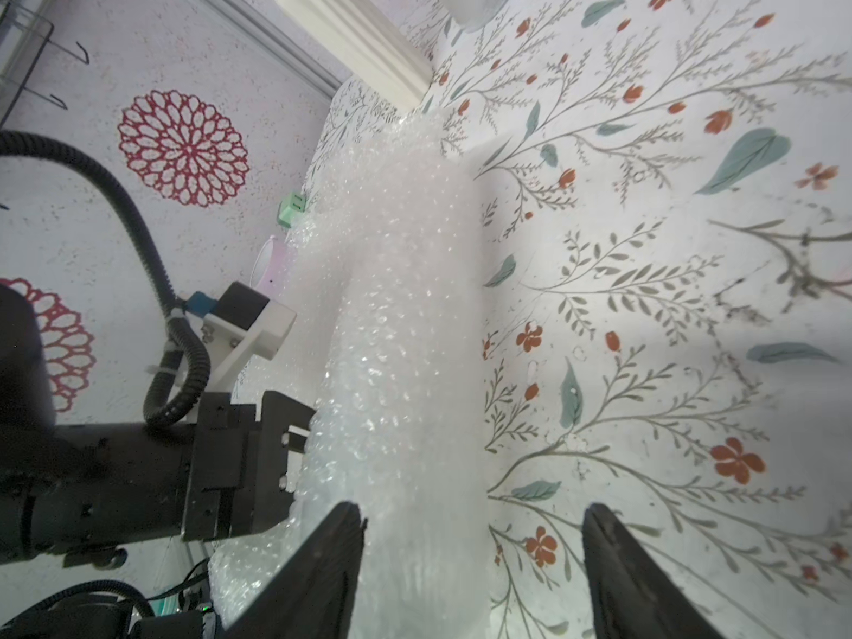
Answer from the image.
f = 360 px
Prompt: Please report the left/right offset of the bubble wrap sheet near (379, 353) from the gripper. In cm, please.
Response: 4.5 to the left

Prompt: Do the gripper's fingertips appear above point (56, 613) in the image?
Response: Yes

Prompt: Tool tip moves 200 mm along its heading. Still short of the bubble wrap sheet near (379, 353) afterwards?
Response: No

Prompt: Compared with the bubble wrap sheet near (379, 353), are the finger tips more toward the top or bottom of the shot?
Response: Bottom

